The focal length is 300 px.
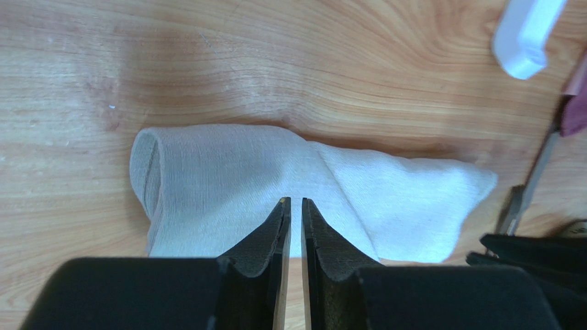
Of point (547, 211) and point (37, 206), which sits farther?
point (547, 211)

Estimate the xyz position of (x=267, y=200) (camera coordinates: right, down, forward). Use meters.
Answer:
(-0.016, 0.017, 0.156)

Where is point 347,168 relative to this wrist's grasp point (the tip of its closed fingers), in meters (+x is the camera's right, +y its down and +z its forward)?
(0.032, -0.019, 0.040)

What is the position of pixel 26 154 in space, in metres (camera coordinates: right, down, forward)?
(-0.120, -0.006, 0.130)

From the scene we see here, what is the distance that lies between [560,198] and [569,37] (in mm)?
253

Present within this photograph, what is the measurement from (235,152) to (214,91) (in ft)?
0.110

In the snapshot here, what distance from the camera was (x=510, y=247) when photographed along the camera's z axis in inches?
10.26

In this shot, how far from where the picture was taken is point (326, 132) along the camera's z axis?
192mm

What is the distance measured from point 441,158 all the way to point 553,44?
0.131 m

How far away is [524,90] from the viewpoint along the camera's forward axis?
0.846 ft

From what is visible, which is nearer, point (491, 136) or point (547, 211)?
point (491, 136)

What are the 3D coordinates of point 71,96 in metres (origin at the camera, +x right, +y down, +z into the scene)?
(-0.098, -0.031, 0.127)

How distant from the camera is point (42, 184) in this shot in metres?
0.139

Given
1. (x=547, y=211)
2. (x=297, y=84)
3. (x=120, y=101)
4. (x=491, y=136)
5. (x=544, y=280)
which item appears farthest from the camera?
(x=547, y=211)

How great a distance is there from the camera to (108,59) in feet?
0.415

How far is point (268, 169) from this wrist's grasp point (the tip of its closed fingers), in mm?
23

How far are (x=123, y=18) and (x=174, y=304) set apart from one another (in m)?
0.134

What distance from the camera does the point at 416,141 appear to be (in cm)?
23.1

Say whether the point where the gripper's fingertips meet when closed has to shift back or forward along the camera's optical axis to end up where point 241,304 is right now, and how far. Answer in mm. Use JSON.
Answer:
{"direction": "back", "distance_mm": 108}

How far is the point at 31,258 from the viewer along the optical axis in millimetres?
152

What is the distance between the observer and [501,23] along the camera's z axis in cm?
20.7

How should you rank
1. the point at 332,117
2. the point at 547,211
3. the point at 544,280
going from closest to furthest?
1. the point at 332,117
2. the point at 544,280
3. the point at 547,211

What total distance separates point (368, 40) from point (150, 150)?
0.134 meters

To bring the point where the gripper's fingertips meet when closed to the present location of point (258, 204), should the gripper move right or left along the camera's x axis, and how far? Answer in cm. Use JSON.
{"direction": "left", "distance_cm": 2.0}

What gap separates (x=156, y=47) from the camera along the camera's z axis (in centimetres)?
13.2

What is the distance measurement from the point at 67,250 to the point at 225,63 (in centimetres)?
13.0

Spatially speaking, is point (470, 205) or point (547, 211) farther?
point (547, 211)
